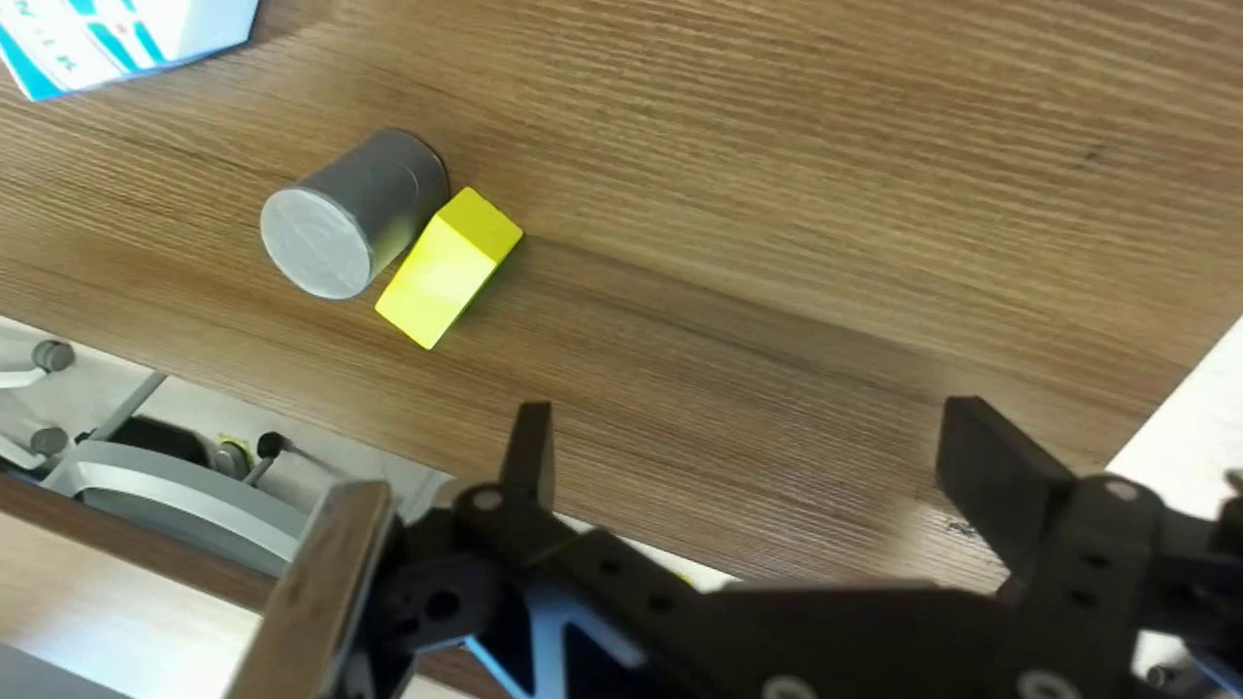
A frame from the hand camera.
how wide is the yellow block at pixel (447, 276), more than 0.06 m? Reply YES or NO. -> NO
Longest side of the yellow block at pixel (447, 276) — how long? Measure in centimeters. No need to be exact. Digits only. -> 6
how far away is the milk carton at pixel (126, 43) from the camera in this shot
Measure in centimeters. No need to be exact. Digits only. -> 24
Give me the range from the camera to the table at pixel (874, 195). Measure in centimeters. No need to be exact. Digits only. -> 24
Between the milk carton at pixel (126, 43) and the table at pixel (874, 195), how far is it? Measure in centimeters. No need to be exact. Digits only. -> 26
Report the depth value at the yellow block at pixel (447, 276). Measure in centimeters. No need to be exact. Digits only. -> 27
